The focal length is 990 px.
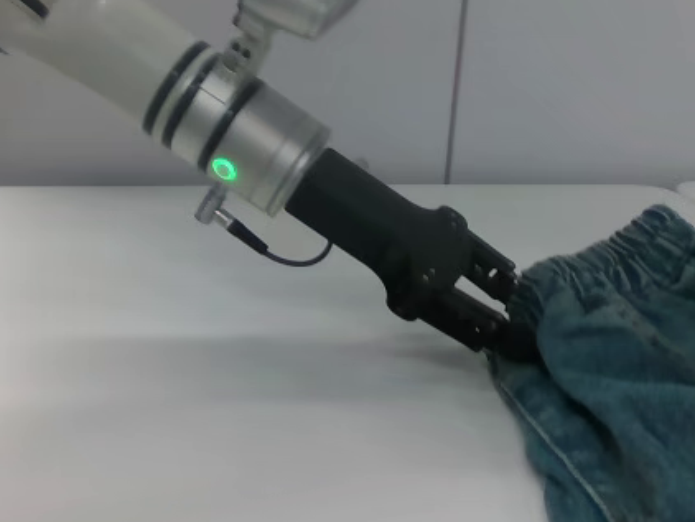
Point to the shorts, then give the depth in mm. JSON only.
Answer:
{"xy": [679, 405], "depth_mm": 465}

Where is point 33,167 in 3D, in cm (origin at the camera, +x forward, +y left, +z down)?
(83.4, 26.3, -7.9)

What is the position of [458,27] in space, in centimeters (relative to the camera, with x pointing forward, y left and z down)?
(83.6, -9.3, -19.6)

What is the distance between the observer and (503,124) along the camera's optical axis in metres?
0.881

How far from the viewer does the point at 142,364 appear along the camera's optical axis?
1.747ft

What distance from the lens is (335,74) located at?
837mm

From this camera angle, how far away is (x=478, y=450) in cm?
47.0

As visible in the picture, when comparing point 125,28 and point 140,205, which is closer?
point 125,28

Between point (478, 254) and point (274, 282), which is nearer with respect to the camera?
point (478, 254)

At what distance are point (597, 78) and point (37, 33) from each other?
55.2 centimetres

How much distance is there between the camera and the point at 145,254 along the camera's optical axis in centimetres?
68.5

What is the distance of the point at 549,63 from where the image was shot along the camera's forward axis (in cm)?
86.3

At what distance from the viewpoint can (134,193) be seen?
32.26 inches

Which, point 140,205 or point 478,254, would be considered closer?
point 478,254

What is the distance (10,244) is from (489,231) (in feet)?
1.165

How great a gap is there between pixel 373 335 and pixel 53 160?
1.259 feet

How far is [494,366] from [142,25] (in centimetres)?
25.5

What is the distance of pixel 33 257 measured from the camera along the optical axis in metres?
0.670
